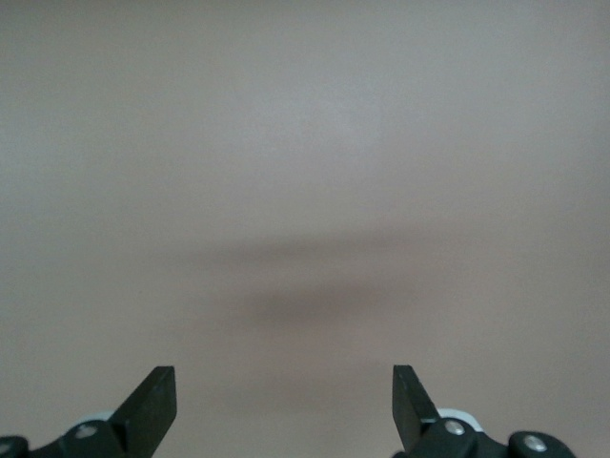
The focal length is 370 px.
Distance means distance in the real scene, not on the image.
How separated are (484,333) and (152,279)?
50.1cm

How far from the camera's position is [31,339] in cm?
56.2

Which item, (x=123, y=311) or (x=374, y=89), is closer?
(x=374, y=89)

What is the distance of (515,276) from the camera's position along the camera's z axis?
0.537m

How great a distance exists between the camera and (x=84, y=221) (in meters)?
0.533

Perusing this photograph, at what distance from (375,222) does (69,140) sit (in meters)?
0.448

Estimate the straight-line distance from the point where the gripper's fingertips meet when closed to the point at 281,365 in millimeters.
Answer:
424

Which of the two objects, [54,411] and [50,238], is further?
[54,411]

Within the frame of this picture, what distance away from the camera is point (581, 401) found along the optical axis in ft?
1.854

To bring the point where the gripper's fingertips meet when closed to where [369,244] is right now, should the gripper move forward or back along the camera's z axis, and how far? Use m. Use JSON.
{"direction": "forward", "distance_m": 0.369}

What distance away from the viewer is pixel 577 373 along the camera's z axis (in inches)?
21.99

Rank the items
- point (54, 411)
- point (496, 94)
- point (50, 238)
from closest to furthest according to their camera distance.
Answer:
1. point (496, 94)
2. point (50, 238)
3. point (54, 411)

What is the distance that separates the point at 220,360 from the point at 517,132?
0.541 m

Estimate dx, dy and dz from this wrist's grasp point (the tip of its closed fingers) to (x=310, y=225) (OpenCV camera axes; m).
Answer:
(0.014, -0.073, 0.366)

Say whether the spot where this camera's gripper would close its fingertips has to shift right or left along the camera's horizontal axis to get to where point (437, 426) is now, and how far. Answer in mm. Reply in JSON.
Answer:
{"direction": "right", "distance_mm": 48}

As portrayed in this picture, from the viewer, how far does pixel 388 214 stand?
526 millimetres

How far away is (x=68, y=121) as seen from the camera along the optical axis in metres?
0.512

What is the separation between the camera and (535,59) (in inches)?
19.39

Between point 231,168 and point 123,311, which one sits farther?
point 123,311

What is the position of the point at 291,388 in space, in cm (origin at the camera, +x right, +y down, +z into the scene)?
(-2.6, 24.0, 56.8)

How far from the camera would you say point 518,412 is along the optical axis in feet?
1.867

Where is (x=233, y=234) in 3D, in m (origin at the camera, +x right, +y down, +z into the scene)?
(-0.107, 0.002, 0.533)

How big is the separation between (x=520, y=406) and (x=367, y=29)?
0.602 meters

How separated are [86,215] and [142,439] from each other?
49.8 centimetres

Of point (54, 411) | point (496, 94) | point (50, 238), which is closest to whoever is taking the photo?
point (496, 94)

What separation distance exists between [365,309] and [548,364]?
0.294 m

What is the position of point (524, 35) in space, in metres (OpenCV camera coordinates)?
(0.289, -0.263, 0.488)
